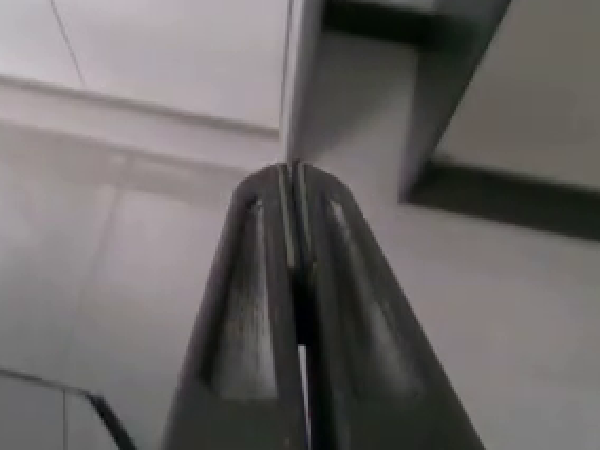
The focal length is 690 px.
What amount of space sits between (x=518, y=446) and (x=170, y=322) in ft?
1.680

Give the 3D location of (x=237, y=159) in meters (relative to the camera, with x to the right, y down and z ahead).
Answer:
(-0.095, -0.098, 1.032)

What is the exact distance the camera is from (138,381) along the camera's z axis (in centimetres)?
95.0

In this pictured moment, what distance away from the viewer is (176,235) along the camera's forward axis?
1.001 m

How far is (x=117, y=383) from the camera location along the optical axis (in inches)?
37.14

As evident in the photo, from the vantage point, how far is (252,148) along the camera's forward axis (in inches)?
40.97

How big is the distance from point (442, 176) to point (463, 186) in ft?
0.114

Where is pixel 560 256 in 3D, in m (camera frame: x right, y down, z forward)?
(0.379, 0.046, 1.052)

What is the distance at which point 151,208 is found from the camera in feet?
3.305

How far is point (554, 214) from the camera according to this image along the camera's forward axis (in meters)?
1.064

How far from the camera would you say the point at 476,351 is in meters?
1.006

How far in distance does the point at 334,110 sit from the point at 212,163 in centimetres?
20.5

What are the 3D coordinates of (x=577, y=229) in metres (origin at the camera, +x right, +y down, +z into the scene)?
(0.407, 0.006, 1.062)

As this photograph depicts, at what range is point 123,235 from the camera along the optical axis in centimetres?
99.3

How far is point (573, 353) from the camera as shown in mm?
1022

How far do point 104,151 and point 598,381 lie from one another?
2.579 feet

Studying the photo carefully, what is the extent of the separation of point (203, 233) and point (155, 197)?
9.1cm

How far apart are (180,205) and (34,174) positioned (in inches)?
8.73
